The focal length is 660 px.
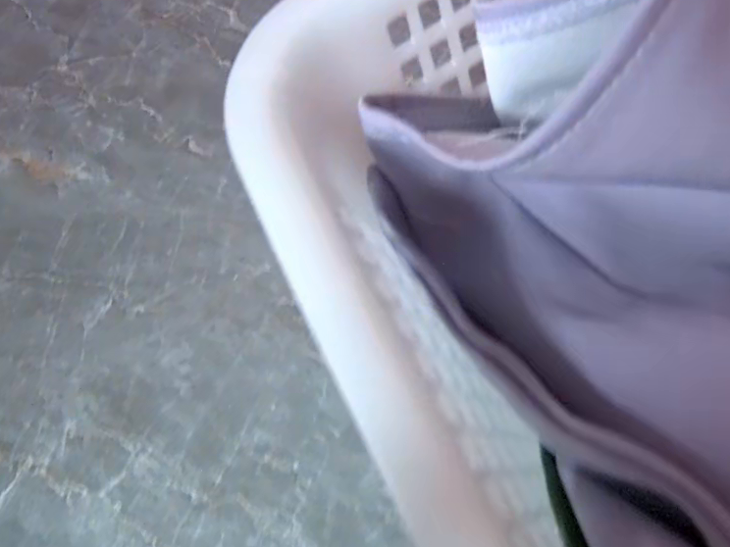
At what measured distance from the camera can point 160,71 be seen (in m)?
0.323

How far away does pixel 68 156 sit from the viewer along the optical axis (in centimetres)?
31.5

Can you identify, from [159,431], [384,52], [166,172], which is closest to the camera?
[384,52]

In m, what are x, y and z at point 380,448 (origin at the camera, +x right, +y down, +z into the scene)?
(0.004, 0.031, 0.131)

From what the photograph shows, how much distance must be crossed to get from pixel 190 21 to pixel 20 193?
0.104 m

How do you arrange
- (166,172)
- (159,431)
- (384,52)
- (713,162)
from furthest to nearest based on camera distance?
(166,172) > (159,431) > (384,52) > (713,162)

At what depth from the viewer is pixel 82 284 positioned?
288 millimetres

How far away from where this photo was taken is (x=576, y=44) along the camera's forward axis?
0.514 ft

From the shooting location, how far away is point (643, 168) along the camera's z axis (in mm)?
155

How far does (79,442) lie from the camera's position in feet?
0.865

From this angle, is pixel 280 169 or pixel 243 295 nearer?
pixel 280 169

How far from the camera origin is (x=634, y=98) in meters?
0.145

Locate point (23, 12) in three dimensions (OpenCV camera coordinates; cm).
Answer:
(-16.5, -12.3, 35.6)

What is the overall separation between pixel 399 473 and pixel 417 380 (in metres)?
0.018

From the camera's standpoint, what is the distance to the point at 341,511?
232 millimetres

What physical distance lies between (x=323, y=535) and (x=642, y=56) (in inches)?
6.82

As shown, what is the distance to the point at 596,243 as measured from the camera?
17.0 centimetres

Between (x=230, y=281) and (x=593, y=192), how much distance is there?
0.159 m

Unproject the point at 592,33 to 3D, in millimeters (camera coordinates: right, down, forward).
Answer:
(56, -56, 153)

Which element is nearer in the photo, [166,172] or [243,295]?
[243,295]

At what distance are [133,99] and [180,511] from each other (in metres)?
0.172

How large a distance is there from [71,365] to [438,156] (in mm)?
177
